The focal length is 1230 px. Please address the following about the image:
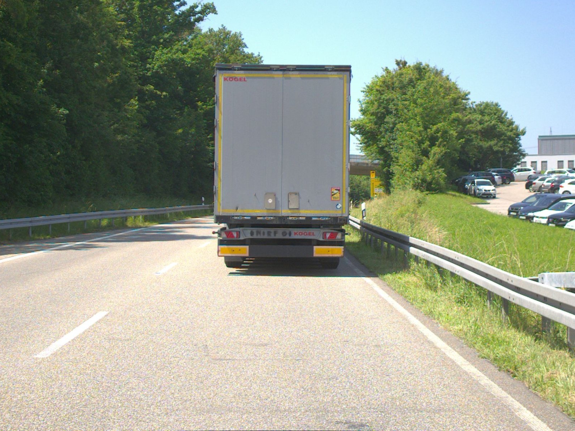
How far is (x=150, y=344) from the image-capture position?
1262 centimetres

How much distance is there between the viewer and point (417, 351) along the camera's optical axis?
12346mm

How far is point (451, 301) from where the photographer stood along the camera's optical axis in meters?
17.5

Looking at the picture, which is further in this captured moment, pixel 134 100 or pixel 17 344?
pixel 134 100

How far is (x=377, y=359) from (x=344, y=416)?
9.94 ft

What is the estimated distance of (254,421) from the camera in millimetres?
8395

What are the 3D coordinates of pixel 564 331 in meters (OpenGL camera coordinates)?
(2.95, -1.23, -13.18)

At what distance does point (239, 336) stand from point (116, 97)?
2428 inches

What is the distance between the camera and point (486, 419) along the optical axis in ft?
28.5

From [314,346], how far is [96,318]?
11.6 feet

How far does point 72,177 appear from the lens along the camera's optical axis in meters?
61.4

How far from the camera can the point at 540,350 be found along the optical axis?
1209 centimetres

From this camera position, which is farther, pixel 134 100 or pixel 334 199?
pixel 134 100

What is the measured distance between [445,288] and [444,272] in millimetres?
304

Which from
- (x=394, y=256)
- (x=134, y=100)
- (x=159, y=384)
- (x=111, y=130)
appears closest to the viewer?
(x=159, y=384)

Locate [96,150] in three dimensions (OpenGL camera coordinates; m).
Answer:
(-10.88, 3.68, -69.87)

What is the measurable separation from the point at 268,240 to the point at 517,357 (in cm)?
1223

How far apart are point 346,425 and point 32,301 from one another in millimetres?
9874

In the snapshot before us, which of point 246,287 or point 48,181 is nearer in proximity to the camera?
point 246,287

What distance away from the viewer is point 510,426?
27.3ft

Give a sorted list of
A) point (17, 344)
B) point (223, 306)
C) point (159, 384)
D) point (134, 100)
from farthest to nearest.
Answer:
point (134, 100), point (223, 306), point (17, 344), point (159, 384)

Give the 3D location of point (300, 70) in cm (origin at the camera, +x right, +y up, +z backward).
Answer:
(23, 261, -2238)

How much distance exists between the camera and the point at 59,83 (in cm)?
6146
